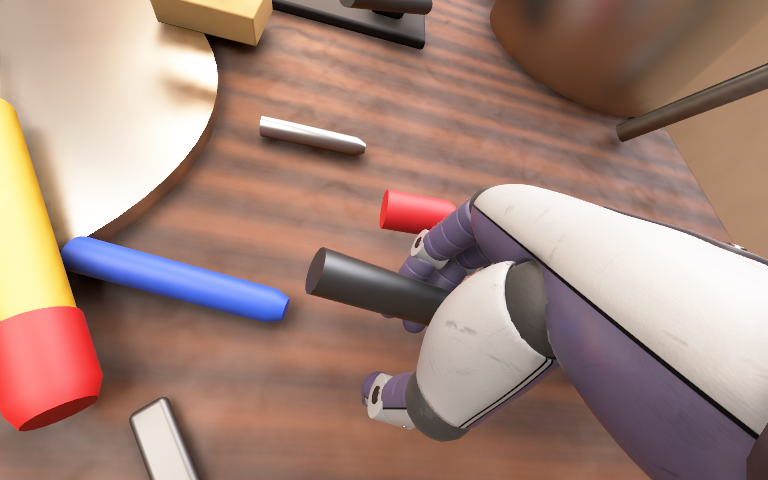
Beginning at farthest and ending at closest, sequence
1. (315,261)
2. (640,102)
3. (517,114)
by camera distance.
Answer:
(640,102) → (517,114) → (315,261)

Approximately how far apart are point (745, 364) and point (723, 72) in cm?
263.6

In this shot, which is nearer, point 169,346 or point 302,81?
point 169,346

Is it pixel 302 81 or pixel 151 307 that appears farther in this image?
pixel 302 81

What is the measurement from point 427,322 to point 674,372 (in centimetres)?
11.9

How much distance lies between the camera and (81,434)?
174 mm

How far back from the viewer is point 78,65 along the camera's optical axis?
0.275 m

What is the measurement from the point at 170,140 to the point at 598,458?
41.7cm

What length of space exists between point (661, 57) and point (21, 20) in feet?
2.280

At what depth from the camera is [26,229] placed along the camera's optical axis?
17.8 centimetres

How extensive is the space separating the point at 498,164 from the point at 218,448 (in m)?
0.362

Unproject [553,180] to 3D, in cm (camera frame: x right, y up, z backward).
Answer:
(20.3, 7.1, -37.5)

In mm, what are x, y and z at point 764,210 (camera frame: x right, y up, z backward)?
(1778, 138, -1462)

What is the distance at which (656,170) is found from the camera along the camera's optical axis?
437 millimetres

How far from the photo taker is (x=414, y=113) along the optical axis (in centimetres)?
37.6

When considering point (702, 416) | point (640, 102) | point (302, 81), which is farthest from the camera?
point (640, 102)

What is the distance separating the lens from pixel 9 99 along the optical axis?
0.243 m

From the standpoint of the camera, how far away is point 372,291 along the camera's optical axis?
141 millimetres

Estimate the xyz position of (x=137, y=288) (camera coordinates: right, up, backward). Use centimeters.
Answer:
(-16.1, -3.2, -20.4)

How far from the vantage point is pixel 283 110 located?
1.080 ft

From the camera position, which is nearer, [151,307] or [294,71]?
[151,307]

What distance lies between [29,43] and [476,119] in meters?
0.446

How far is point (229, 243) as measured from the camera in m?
0.246
